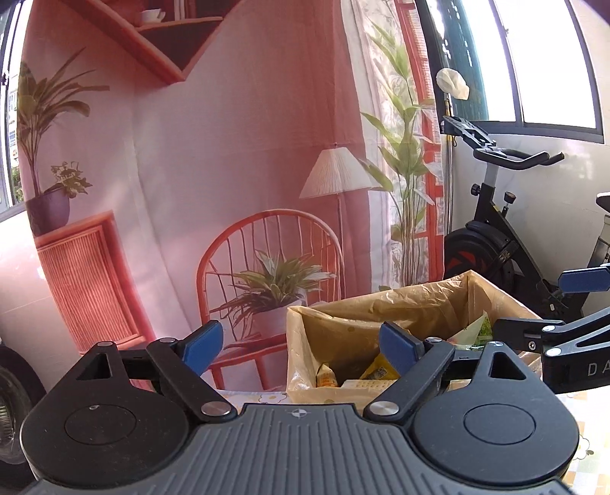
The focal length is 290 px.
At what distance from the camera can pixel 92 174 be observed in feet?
1.441

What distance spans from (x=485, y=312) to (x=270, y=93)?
23.88 inches

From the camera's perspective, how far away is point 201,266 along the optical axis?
0.608 m

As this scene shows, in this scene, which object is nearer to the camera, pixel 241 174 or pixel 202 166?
pixel 202 166

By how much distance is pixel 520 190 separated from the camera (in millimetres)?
1058

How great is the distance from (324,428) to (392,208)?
2.832 ft

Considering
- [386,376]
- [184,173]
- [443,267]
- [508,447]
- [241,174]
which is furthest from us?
[443,267]

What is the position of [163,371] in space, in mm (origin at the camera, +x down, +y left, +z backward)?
(35, 41, -75)

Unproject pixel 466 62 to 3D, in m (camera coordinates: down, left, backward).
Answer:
(-1.155, -0.985, -1.158)

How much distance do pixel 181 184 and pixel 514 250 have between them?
1208mm

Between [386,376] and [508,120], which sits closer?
[386,376]

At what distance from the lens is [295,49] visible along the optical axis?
56.5 cm

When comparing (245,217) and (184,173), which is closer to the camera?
(184,173)

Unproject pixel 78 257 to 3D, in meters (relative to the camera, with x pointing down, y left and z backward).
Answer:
(-0.003, 0.453, -0.457)

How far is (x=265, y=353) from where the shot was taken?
750mm

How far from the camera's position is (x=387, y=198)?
0.824m

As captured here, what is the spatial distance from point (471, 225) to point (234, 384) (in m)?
1.138

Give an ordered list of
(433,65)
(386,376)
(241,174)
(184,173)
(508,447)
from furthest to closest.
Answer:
(433,65) → (241,174) → (184,173) → (386,376) → (508,447)

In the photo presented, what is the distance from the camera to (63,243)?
43.7 cm

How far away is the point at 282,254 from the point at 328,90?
1.441 ft

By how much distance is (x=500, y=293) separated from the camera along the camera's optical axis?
1.064 feet

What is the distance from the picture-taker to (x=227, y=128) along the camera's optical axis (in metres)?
0.555

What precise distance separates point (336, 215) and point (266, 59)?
17.33 inches
